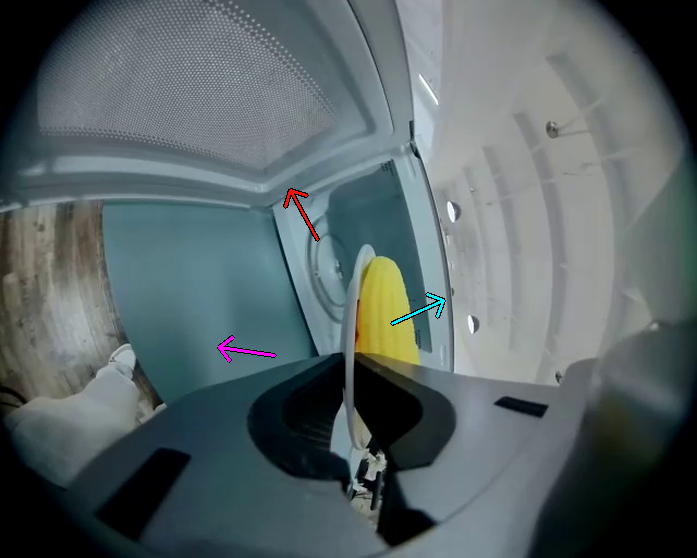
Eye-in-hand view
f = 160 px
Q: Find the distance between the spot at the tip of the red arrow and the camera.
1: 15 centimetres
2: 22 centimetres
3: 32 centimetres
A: 2
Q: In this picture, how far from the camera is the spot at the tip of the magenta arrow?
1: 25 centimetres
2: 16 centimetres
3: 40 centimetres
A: 2
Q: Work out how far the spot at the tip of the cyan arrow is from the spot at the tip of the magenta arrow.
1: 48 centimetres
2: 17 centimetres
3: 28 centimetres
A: 3
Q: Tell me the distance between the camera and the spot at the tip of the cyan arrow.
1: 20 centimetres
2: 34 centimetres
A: 1
